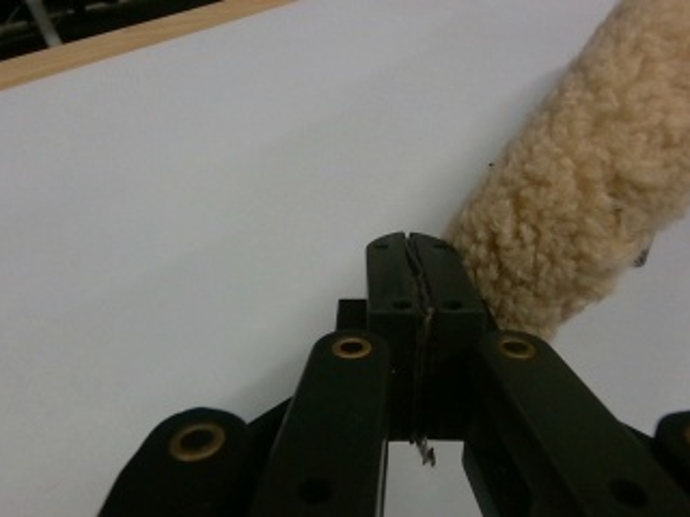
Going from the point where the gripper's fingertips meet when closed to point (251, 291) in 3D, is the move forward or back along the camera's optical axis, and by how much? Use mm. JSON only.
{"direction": "forward", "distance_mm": 81}

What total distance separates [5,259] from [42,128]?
10.3 cm

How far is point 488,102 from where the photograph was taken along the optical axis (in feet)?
0.93

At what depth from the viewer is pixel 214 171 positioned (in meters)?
0.25

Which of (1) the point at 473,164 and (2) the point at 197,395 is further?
(1) the point at 473,164

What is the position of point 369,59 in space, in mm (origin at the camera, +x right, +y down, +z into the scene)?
(17, -138, 323)

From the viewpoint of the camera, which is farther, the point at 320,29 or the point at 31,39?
the point at 31,39

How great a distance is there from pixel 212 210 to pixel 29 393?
0.341ft

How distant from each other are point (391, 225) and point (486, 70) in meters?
0.16

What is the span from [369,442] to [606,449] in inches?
1.10

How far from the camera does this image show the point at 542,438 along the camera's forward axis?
0.06 meters

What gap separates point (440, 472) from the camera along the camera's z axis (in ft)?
0.48

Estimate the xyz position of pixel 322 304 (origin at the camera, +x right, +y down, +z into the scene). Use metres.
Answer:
(-0.009, 0.019, 0.190)

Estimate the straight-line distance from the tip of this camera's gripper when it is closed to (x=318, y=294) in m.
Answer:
0.08

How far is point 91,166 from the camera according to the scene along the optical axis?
0.824ft

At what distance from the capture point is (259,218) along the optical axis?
0.731 feet

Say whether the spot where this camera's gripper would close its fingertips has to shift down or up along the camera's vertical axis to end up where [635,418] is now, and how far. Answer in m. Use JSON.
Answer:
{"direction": "down", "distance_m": 0.047}

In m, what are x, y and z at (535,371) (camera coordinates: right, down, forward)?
(0.028, 0.017, 0.068)

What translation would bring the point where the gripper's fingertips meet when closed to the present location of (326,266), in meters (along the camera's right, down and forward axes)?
(-0.022, -0.004, 0.090)

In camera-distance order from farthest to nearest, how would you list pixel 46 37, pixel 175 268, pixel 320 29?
pixel 46 37 → pixel 320 29 → pixel 175 268

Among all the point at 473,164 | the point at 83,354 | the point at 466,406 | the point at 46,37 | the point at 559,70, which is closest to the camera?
the point at 466,406

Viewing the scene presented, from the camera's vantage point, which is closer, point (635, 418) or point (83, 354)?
point (635, 418)

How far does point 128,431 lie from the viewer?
158 millimetres

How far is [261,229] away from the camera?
0.22 m

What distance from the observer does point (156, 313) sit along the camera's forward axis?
0.620 ft

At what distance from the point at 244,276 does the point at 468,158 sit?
0.14m

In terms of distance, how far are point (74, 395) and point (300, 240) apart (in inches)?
4.12
